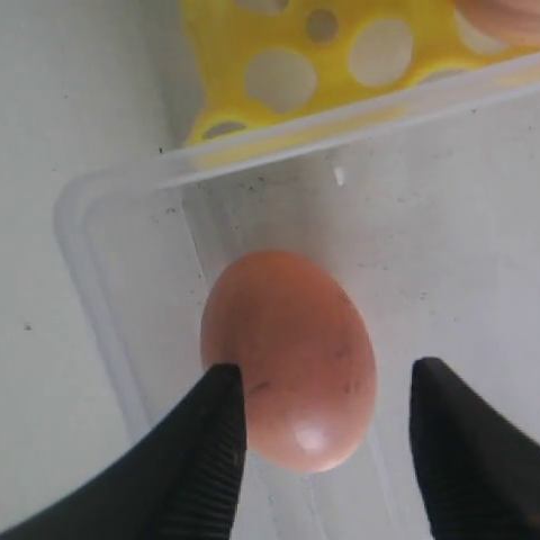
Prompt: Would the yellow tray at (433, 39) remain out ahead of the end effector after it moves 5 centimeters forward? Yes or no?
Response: No.

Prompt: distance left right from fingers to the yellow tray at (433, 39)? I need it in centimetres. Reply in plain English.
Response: Estimate: 2.3 centimeters right.

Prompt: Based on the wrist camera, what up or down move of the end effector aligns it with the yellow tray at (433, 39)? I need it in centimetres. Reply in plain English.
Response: Jog 7.4 centimeters up.

